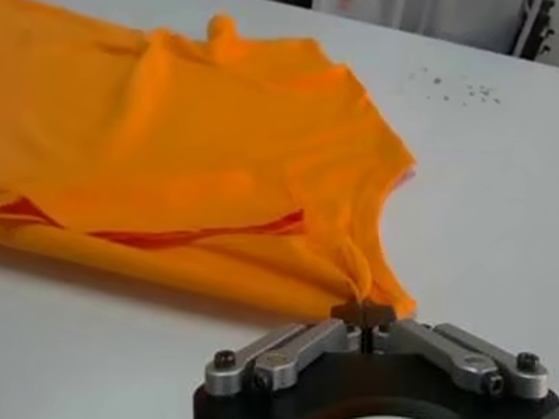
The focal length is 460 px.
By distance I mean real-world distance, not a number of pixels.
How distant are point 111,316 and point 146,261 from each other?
3.3 cm

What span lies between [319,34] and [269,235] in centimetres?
38.1

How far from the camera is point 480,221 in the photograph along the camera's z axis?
1.064 feet

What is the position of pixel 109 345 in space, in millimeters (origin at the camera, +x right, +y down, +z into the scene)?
(-79, 64, 230)

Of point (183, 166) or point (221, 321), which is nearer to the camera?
point (221, 321)

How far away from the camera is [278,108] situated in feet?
1.37

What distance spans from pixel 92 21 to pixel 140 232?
0.33m

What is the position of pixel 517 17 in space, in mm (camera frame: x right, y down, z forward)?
(895, -724, 1628)

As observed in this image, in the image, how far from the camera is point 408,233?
0.31 metres

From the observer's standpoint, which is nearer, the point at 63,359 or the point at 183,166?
the point at 63,359

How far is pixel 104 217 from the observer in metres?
0.29

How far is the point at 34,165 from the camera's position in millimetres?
324

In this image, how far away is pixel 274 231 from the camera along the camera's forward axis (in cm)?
28.8

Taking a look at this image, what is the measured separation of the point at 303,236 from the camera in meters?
0.29

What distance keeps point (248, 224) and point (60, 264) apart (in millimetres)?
104

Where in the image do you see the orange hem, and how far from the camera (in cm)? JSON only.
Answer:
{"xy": [168, 138], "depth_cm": 36.3}

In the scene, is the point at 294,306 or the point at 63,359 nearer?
the point at 63,359

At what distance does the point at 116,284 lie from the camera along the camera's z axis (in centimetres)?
25.8
